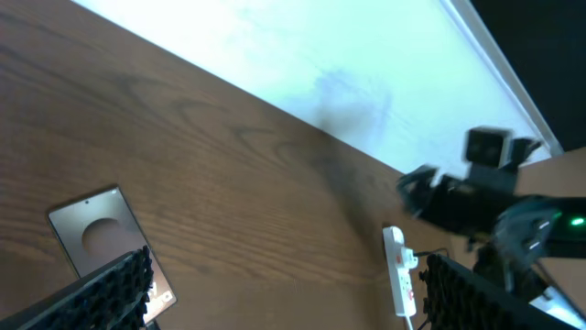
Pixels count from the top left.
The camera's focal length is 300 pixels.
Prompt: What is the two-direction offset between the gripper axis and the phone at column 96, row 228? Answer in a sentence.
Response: It's 9.1 inches to the left and 5.7 inches down in the gripper's frame.

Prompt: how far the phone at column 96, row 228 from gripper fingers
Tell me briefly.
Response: About 13.4 inches straight-line.

